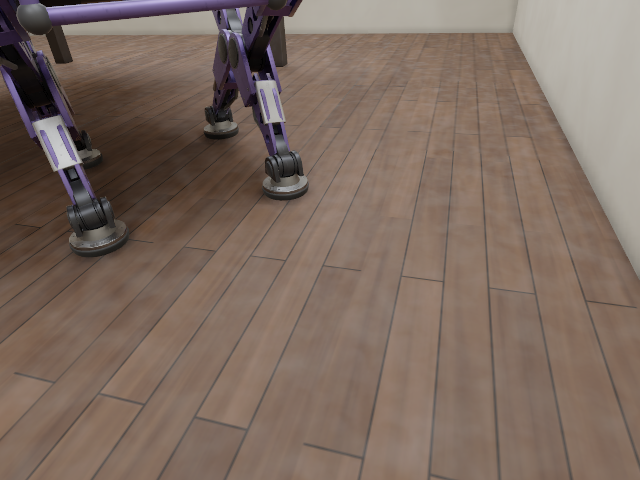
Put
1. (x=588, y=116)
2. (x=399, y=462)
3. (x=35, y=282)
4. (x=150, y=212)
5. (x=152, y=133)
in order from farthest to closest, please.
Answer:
(x=152, y=133) > (x=588, y=116) > (x=150, y=212) > (x=35, y=282) > (x=399, y=462)

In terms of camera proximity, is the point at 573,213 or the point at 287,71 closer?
the point at 573,213

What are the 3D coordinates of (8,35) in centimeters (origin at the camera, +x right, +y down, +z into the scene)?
(-41.9, -27.5, 58.3)

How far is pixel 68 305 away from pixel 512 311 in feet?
1.990

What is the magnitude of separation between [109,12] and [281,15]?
1.058ft

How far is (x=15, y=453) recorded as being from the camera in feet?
1.402

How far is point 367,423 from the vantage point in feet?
1.435

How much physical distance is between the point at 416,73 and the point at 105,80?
1276 millimetres

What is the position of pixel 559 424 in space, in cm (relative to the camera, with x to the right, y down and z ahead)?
(23.6, 18.2, 42.7)

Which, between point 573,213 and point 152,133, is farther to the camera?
point 152,133

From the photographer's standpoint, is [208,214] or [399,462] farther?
[208,214]

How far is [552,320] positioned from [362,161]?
559 millimetres

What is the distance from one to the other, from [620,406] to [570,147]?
73.1 cm

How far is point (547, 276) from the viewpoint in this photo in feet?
2.025

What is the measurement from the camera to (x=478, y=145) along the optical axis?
40.76 inches

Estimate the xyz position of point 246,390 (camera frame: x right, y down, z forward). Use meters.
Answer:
(-0.081, 0.166, 0.477)

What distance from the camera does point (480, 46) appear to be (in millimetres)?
2060

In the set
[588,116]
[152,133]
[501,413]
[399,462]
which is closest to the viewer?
[399,462]

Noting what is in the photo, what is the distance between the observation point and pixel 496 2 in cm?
229.2

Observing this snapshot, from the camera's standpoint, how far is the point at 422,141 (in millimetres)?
1073

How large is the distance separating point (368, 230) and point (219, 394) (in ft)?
1.239

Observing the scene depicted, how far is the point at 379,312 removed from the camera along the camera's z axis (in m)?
0.571

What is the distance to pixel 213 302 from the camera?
603mm
